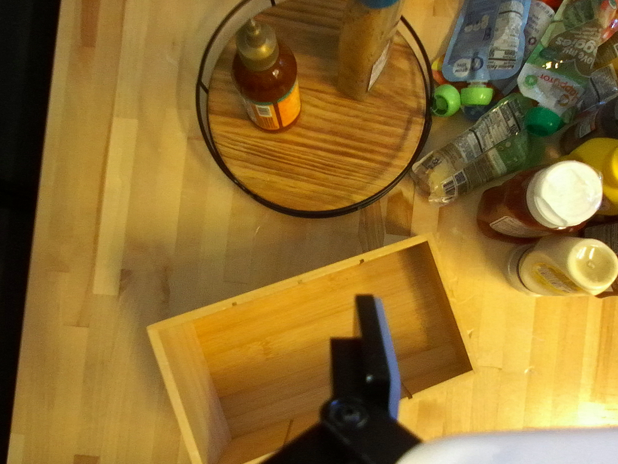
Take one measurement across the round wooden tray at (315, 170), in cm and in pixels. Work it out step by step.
True size ≈ 24.3 cm
Edges: (197, 106), (428, 106)
Size in pixels = 428 − 197 = 231 px
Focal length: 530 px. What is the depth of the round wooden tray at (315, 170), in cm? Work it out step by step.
Depth = focal length × true size / size in pixels = 530 × 24.3 / 231 = 55.8 cm
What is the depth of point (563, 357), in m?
0.566
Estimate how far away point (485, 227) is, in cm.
55.1
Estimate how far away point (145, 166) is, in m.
0.580
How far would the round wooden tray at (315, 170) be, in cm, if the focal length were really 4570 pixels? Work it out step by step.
Depth = focal length × true size / size in pixels = 4570 × 24.3 / 231 = 480.7 cm
